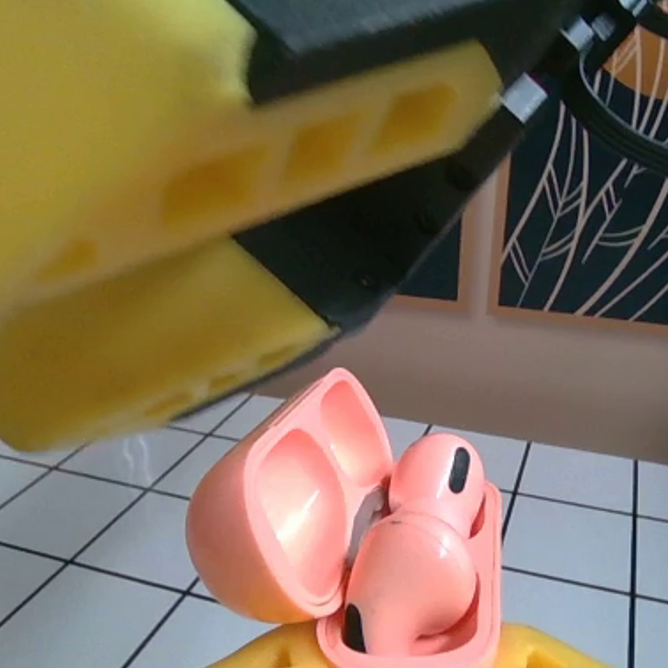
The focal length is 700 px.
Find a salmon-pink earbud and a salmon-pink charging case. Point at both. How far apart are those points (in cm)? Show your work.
Salmon-pink earbud: at (412, 587), depth ≈ 7.9 cm
Salmon-pink charging case: at (326, 458), depth ≈ 9.6 cm
Gap across the image ≈ 1.8 cm
Depth gap = 9.6 - 7.9 = 1.7 cm
Total distance = sqrt(gap across the image^2 + depth gap^2) = sqrt(1.8^2 + 1.7^2) = 2.5 cm
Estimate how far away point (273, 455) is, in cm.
8.6
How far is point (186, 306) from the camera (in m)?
0.129
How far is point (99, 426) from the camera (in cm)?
11.9
